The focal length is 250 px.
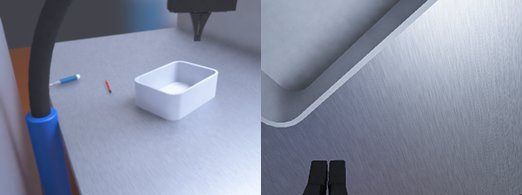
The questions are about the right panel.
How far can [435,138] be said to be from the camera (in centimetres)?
38.1

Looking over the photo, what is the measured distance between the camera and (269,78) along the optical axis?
293 mm

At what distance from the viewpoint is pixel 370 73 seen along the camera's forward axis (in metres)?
0.32

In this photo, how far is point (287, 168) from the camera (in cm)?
36.8

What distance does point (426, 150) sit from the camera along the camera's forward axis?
389 mm

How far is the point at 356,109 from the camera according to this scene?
1.113ft
